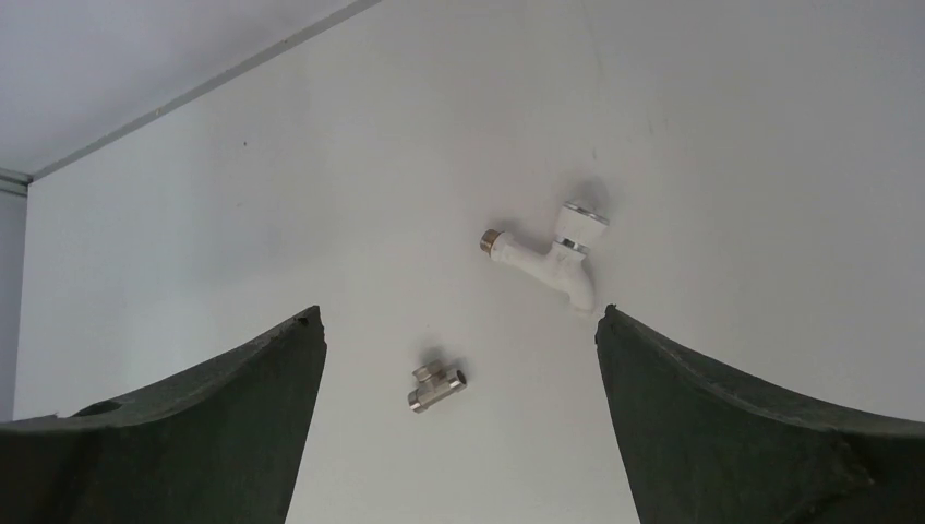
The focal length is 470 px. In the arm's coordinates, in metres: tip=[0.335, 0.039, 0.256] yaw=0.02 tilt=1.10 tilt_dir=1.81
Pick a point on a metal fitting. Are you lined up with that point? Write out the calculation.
Metal fitting: at (441, 381)
Where the gripper would land, going straight down: (587, 331)
Offset right in the image ≈ -0.127 m
Offset up in the image ≈ -0.042 m
Image right, in the arm's axes = (cos(yaw), sin(yaw)) = (cos(0.02), sin(0.02)) = (1.000, 0.020)
Image up, in the arm's axes = (-sin(yaw), cos(yaw)) = (-0.020, 1.000)
Move = offset right × image right + offset up × image up = -0.127 × (1.000, 0.020) + (-0.042) × (-0.020, 1.000) = (-0.126, -0.045) m
Goal = tip + move = (0.335, 0.039) + (-0.126, -0.045) = (0.209, -0.006) m
Distance to move = √((-0.126)² + (-0.045)²) = 0.134 m
Lined up (within 0.02 m)? 0.134 ≥ 0.02, so no
